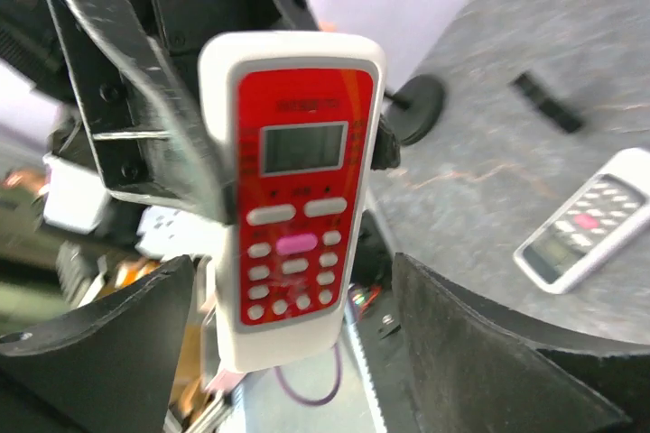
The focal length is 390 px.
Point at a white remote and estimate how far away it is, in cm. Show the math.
Position in the image: (630, 191)
Edge pixels: (576, 192), (624, 243)
Size in the image = √((624 − 576)² + (243 − 192)²) = 70 px
Actual size ≈ 5.6 cm
Depth = focal length × actual size ÷ size in the image = 390 × 5.6 ÷ 70 = 31.2 cm
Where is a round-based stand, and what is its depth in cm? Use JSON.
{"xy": [417, 101], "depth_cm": 57.9}
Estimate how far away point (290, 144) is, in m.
0.114
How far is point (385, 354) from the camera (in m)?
0.491
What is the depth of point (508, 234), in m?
0.405
